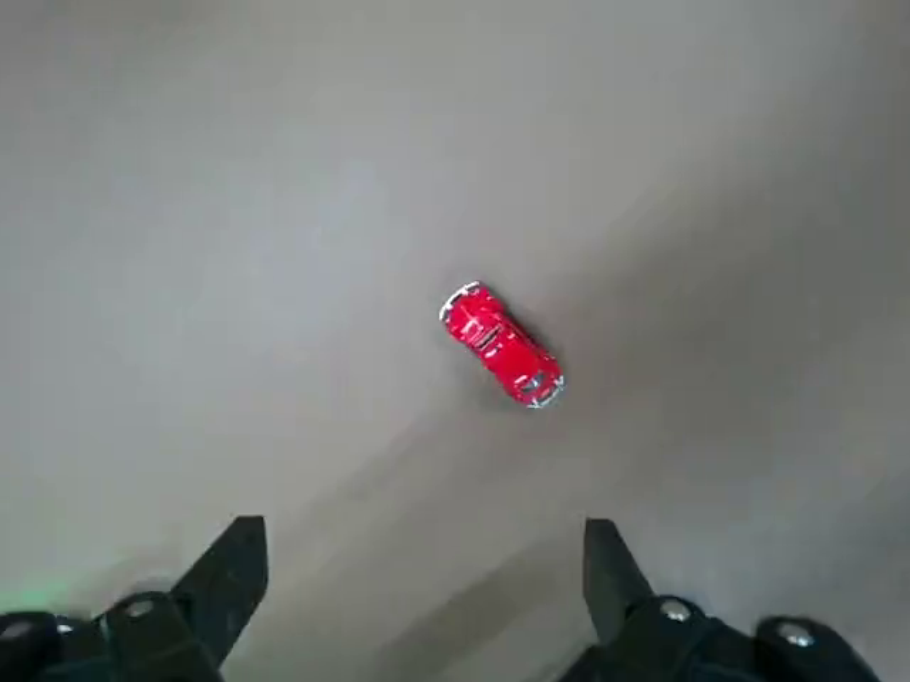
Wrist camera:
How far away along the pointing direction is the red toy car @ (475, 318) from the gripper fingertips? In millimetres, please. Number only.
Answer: 281
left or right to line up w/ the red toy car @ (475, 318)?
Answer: right
